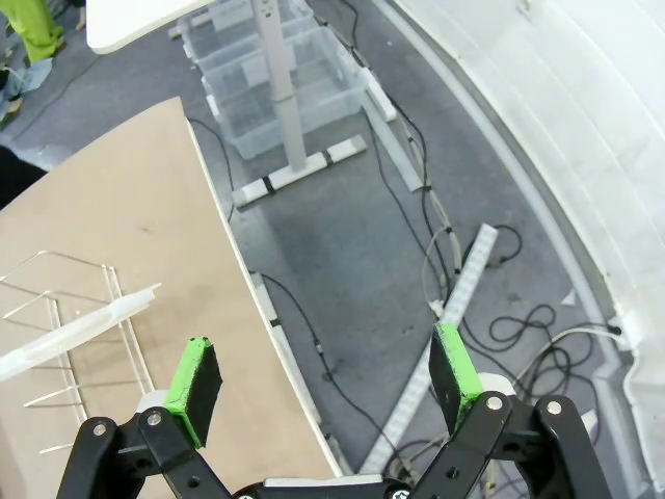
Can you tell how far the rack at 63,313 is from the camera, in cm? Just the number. 32.2
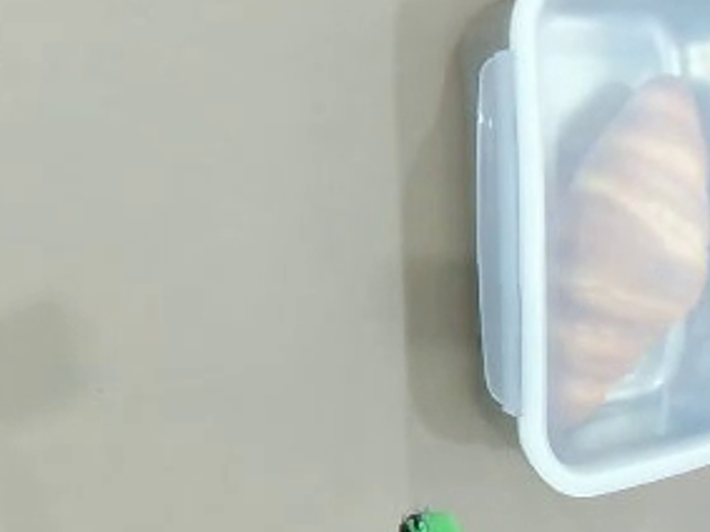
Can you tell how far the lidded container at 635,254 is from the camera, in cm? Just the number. 39.2
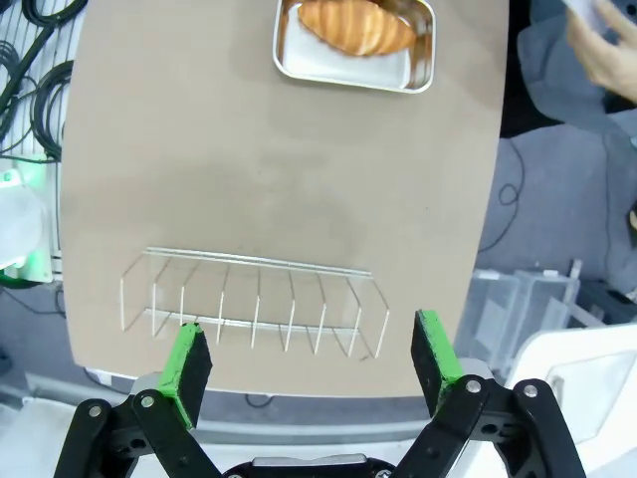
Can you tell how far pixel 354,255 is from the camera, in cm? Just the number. 46.7
